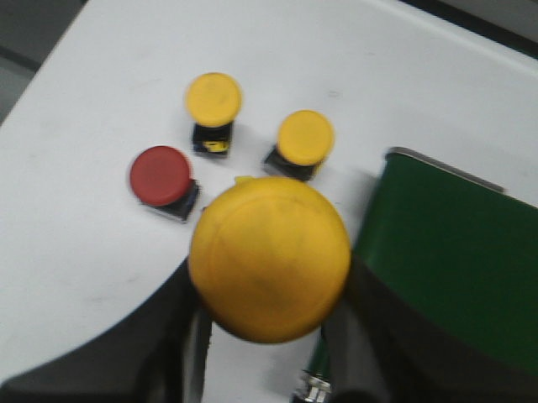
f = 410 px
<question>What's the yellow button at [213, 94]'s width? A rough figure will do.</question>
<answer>That'd be about 35 millimetres.</answer>
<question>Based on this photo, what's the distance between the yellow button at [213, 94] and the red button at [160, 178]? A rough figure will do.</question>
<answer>Around 65 millimetres, point to point.</answer>
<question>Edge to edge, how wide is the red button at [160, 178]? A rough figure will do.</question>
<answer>Probably around 36 millimetres.</answer>
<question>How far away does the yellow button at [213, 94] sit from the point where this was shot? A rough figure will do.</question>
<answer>The depth is 270 millimetres.</answer>
